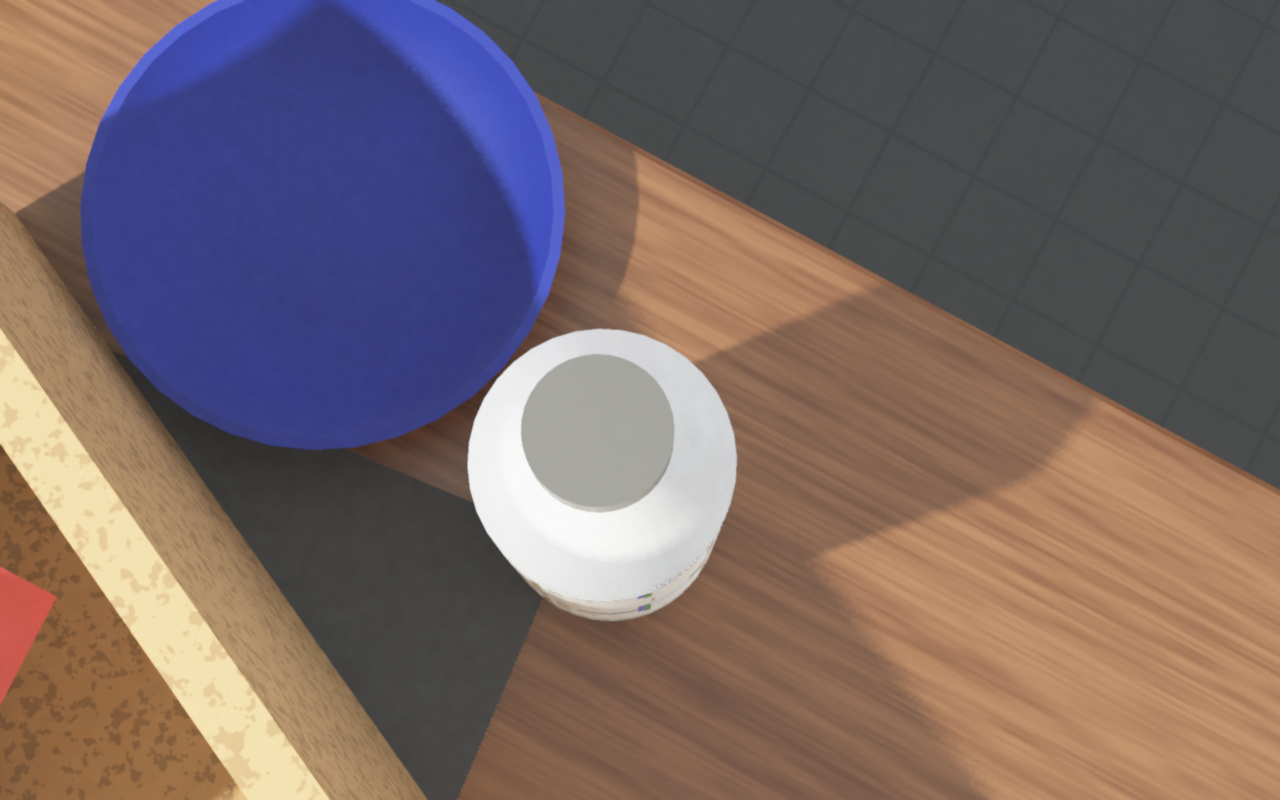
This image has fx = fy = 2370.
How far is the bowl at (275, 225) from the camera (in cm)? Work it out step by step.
Actual size: about 12.8 cm
Edges: (81, 225), (563, 225)
Size in pixels = 563 - 81 = 482 px
Distance from the camera = focal length * actual size / size in pixels = 2370 * 12.8 / 482 = 62.9 cm
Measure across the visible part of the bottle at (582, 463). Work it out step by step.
Actual size: about 5.8 cm
Edges: (476, 418), (722, 523)
Size in pixels = sqrt((722 - 476)^2 + (523 - 418)^2) = 267 px
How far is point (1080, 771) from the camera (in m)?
0.636
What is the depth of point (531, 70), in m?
1.410
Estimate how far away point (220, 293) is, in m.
0.648
